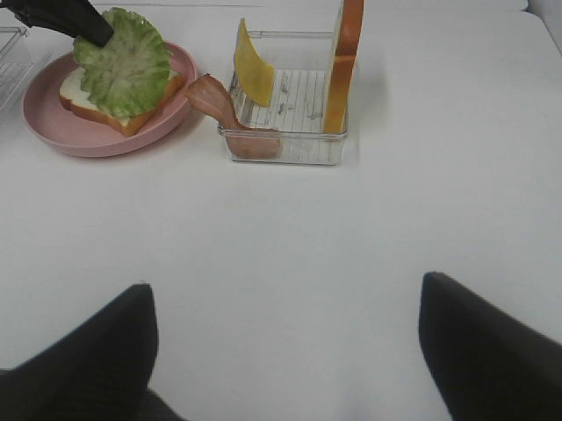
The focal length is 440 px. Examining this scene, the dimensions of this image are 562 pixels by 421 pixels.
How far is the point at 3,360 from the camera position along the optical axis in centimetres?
35.0

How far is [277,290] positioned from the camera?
37.8 cm

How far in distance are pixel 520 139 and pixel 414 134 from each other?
112 mm

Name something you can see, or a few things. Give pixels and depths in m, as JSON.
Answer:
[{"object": "table", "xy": [351, 246], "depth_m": 0.403}]

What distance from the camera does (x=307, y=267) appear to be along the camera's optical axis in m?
0.39

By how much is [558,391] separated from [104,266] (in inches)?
15.48

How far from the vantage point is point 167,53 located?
1.712 feet

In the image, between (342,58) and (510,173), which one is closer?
(342,58)

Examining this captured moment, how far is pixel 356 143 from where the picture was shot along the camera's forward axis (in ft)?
1.61

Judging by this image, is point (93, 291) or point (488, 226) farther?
point (488, 226)

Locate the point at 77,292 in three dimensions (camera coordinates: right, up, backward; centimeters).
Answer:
(-17.7, -8.5, -38.5)

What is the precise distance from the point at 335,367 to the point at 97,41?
0.41 m

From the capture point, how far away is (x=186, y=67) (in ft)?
1.83

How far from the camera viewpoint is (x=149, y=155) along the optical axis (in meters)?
0.49

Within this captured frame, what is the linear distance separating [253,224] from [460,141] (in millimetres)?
248

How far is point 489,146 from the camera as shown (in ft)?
1.57

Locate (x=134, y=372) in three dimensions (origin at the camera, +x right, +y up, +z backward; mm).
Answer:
(-34, -42, -103)

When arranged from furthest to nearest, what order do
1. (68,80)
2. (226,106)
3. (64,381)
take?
(68,80) → (226,106) → (64,381)
